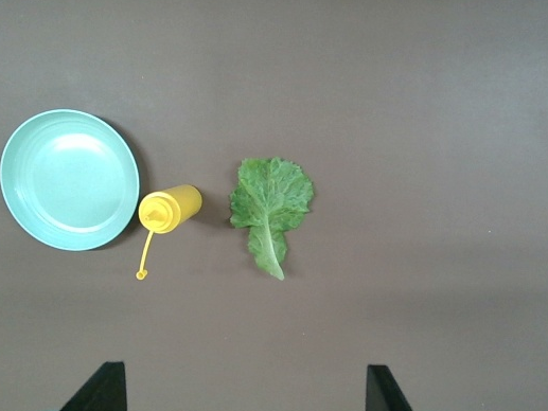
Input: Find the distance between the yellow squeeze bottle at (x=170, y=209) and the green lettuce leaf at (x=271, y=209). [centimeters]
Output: about 16.7 centimeters
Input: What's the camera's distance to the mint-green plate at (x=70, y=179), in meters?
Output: about 0.596 meters
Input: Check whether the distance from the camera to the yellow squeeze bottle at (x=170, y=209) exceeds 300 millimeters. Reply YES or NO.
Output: YES
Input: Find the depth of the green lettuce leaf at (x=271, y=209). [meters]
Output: about 0.577 meters
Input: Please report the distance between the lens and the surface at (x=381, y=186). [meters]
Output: about 0.592 meters
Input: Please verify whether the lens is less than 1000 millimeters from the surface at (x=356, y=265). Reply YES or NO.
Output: YES
